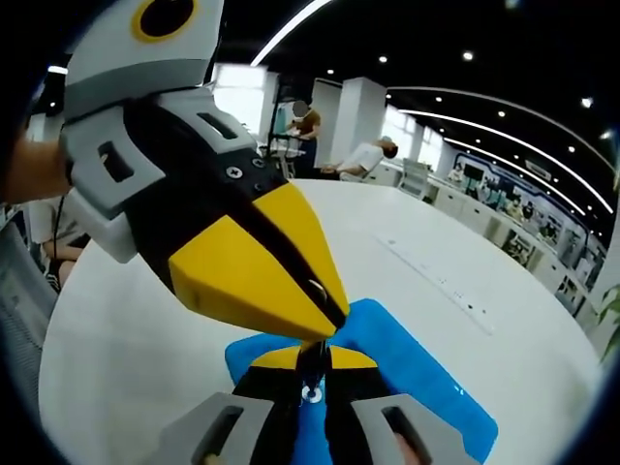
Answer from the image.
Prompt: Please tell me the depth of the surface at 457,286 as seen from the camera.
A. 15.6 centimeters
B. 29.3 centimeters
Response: B

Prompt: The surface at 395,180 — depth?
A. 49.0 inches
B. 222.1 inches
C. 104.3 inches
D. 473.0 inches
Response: C

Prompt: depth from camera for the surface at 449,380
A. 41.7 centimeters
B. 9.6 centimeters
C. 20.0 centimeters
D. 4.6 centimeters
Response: B

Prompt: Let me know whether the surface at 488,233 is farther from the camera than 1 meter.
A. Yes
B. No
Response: A

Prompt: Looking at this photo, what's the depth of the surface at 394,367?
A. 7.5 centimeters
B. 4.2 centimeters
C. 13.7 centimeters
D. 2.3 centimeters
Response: C

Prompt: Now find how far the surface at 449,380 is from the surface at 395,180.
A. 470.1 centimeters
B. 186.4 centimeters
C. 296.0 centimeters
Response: C

